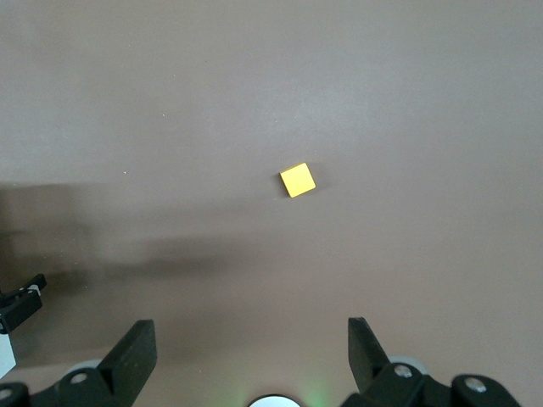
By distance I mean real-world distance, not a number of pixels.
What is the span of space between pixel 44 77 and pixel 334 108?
55.5cm

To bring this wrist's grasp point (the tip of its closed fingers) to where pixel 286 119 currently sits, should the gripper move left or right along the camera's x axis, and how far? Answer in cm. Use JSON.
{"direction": "right", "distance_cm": 3.5}

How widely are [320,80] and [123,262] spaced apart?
0.54 metres

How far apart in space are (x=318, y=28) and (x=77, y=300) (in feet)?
2.41

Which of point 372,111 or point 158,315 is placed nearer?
point 372,111

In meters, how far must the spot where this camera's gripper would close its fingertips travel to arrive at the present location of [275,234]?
0.51

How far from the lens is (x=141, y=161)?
0.64 meters

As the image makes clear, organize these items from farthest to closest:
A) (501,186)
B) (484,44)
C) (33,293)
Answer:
1. (501,186)
2. (484,44)
3. (33,293)

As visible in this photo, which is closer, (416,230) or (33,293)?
(33,293)

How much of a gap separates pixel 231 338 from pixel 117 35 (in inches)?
25.41

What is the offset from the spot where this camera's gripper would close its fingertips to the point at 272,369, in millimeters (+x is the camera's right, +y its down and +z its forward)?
(9, 303, 556)

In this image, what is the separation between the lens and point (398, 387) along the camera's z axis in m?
0.10

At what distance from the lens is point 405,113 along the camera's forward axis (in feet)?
2.08

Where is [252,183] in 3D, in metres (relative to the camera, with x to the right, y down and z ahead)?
(-0.042, -0.042, 0.654)

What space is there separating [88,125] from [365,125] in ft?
1.76

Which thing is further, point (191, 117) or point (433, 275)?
point (433, 275)

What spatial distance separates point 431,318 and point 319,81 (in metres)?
0.55

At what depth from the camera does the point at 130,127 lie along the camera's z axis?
63.3 centimetres

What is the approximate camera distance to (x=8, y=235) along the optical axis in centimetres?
66.4

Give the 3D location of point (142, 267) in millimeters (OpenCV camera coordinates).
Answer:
(-271, 130, 678)

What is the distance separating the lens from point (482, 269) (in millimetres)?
687

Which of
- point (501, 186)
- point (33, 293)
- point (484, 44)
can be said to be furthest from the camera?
point (501, 186)

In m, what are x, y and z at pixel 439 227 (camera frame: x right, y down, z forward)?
(0.340, 0.047, 0.672)

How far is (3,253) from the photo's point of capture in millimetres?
669

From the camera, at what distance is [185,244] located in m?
0.67

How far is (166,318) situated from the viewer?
0.70m

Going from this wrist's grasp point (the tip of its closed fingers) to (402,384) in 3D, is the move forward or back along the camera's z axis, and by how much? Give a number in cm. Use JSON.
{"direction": "back", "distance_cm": 6.6}
